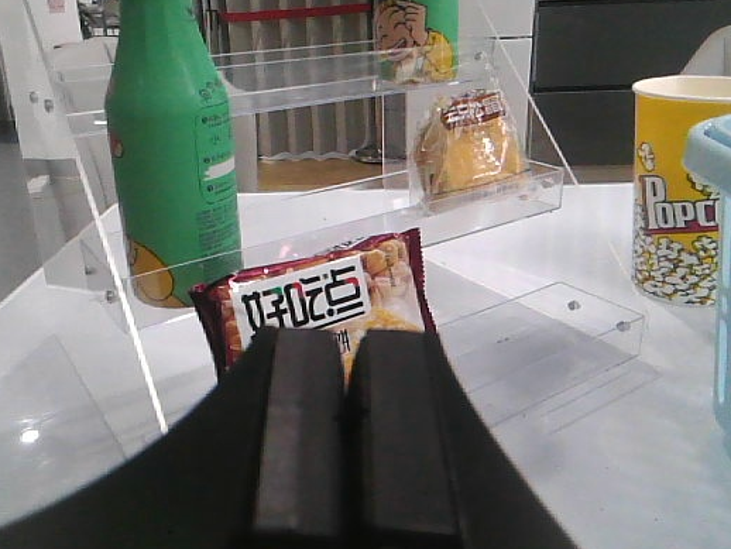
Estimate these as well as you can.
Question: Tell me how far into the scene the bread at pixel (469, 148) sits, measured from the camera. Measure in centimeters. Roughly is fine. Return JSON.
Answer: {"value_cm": 50}

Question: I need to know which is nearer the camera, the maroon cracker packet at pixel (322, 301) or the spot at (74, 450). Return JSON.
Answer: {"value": "maroon cracker packet at pixel (322, 301)"}

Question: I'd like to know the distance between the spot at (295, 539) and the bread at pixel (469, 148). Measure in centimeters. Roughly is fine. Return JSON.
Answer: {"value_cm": 45}

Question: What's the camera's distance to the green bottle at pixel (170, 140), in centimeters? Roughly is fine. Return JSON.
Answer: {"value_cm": 35}

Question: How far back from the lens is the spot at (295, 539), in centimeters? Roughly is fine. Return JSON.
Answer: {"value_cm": 7}

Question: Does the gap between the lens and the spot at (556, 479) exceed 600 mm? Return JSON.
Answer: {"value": false}

